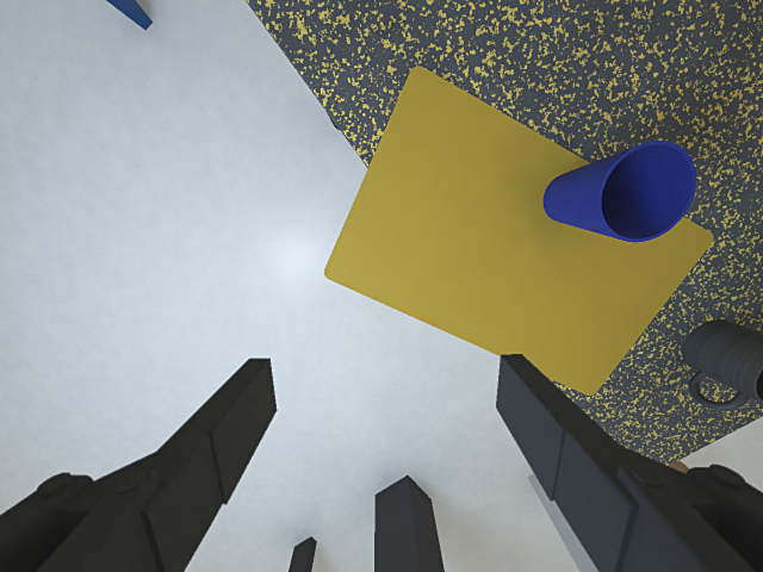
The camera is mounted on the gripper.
Fingers up or down in cam image for the cup at (627, 194) - Up
gap fingertips the spot at pixel (626, 41) - 44.0 cm
fingertips → the spot at pixel (610, 114) - 40.5 cm
gripper lateral delta to the cup at (627, 194) - Right by 25.3 cm
depth of the cup at (627, 194) - 29.5 cm
fingertips to the spot at pixel (501, 193) - 30.8 cm
